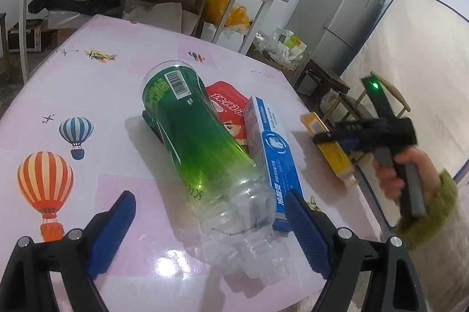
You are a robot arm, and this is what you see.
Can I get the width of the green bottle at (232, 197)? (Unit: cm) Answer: 5.6 centimeters
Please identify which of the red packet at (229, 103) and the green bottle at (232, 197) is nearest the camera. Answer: The green bottle
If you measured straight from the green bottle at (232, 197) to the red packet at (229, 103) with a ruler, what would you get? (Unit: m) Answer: 0.235 meters
